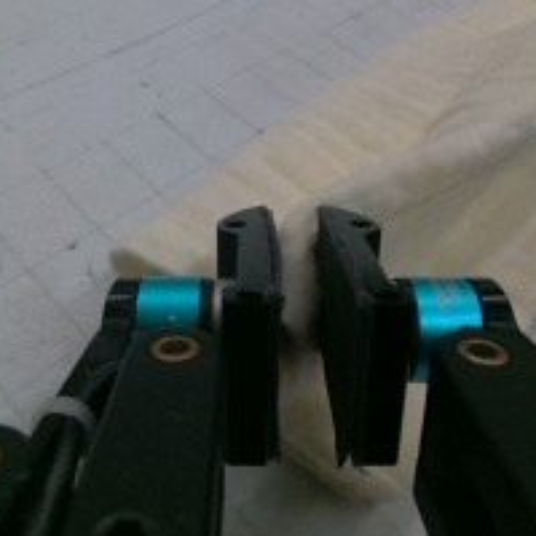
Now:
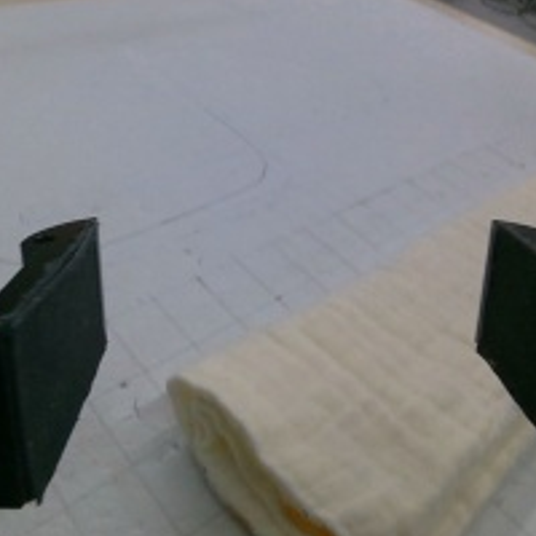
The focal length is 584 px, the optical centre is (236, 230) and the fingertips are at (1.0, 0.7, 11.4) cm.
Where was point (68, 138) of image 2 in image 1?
out of view
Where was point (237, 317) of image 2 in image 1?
[209, 156]
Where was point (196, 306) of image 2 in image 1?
[159, 147]
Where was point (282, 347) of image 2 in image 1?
[246, 186]
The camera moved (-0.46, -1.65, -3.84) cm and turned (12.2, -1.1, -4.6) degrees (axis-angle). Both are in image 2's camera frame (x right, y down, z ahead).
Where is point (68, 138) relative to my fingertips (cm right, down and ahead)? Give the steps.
Same point in image 1: out of view, so can't triangulate
Estimated depth ≈ 27.5 cm
Right of the camera = (x - centre x) * depth / focal length = (68 - 236) * 27.5 / 584 = -7.9 cm
Down from the camera = (y - centre y) * depth / focal length = (138 - 230) * 27.5 / 584 = -4.3 cm
From the fingertips = (right, down, depth) - fingertips = (-7.9, -4.3, 27.5) - (1.0, 0.7, 11.4) = (-8.9, -5.0, 16.1) cm
If I closed now, would that point be between the fingertips? no
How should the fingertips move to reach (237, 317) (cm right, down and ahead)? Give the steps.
Same point in image 1: (209, 156)
Lens distortion: small
Corrected for the turn = (209, 156) rotated by (-12.2, 1.1, 4.6) degrees = (221, 279)
Parallax in y = 279 - 317 = -38 px
Pixels from centre = 279 - 230 = 49 px
Depth = (focal length * move down - pixels from centre * move ahead) / parallax = (584 * (-1.65) - 49 * (-3.84)) / (-38) = (-963.6 - (-188.16)) / (-38) = -775.44 / (-38) = 20.4 cm
Right of the camera = (x - centre x) * depth / focal length = (237 - 236) * 20.4 / 584 = 0.0 cm
Down from the camera = (y - centre y) * depth / focal length = (317 - 230) * 20.4 / 584 = 3.0 cm
From the fingertips = (right, down, depth) - fingertips = (0.0, 3.0, 20.4) - (1.0, 0.7, 11.4) = (-1.0, 2.3, 9.0) cm
If I closed now, would that point be between the fingertips? no
